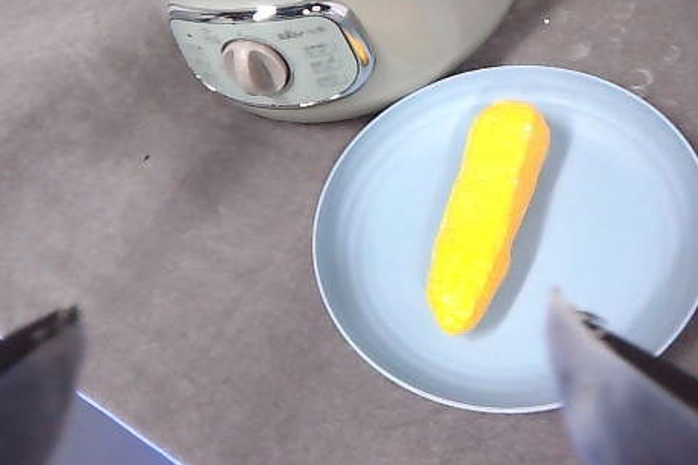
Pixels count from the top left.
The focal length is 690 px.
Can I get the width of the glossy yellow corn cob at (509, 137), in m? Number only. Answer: 0.04
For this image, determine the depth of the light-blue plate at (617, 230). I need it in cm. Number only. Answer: 35
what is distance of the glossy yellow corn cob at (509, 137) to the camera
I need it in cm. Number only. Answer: 36
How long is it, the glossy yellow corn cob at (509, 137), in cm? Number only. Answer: 13
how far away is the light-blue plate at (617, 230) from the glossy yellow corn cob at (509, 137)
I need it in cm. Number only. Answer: 7
